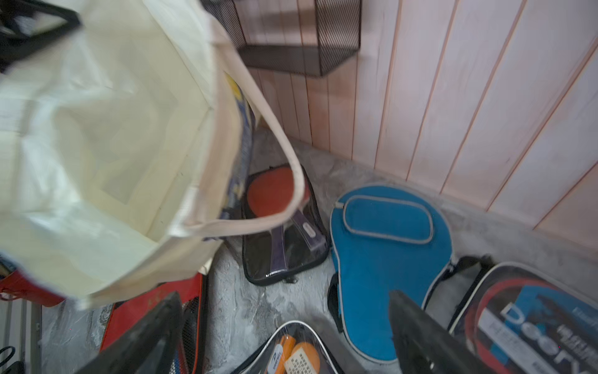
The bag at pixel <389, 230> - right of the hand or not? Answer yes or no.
yes
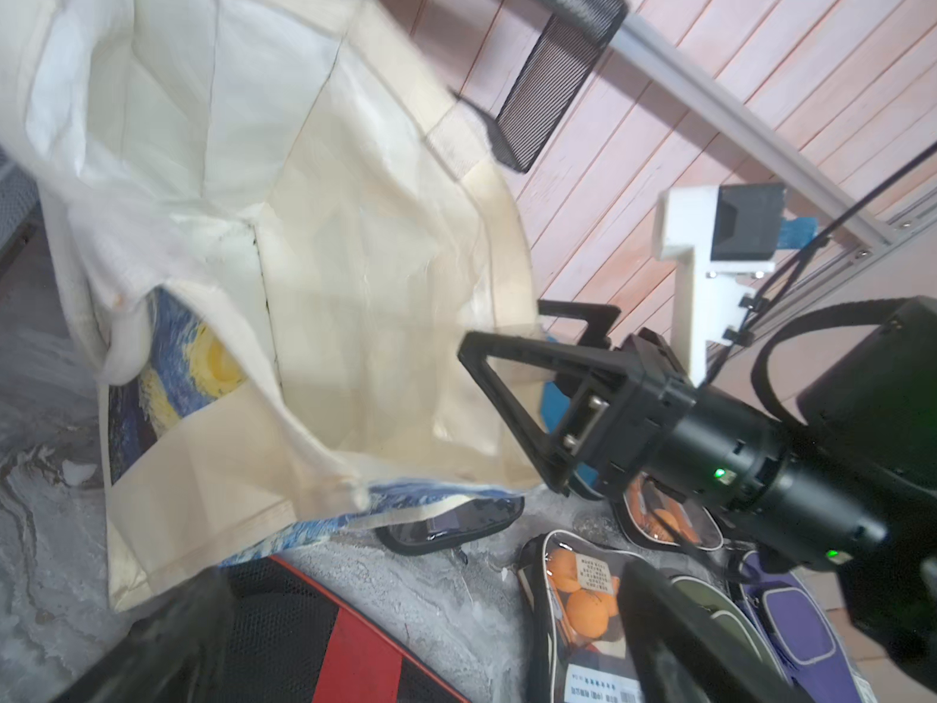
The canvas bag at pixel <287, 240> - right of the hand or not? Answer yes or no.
no
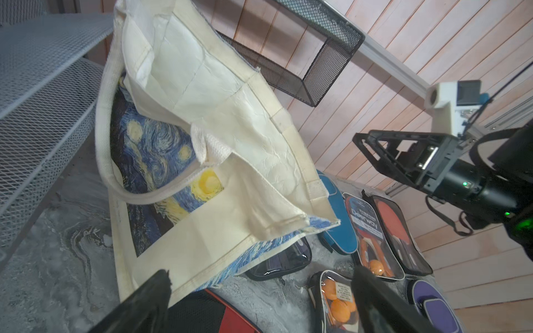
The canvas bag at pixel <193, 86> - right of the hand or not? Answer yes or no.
no
